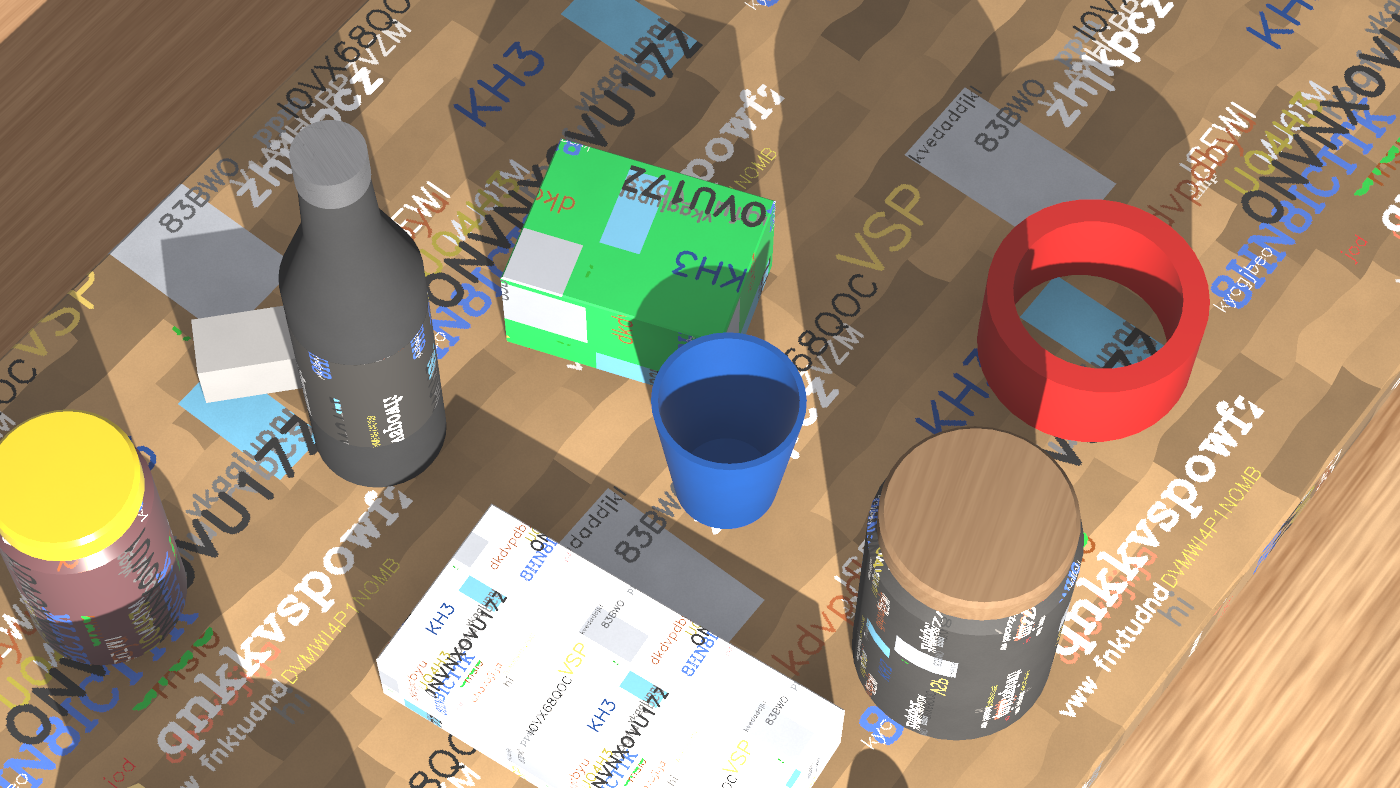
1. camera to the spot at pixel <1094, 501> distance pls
The camera is separated from the spot at pixel <1094, 501> by 1.33 meters.
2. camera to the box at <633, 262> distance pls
The camera is separated from the box at <633, 262> by 1.32 meters.
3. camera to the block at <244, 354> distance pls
The camera is separated from the block at <244, 354> by 1.33 meters.
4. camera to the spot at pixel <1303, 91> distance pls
The camera is separated from the spot at pixel <1303, 91> by 1.43 meters.
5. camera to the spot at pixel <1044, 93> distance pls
The camera is separated from the spot at pixel <1044, 93> by 1.43 meters.
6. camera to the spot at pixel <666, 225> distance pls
The camera is separated from the spot at pixel <666, 225> by 1.33 meters.
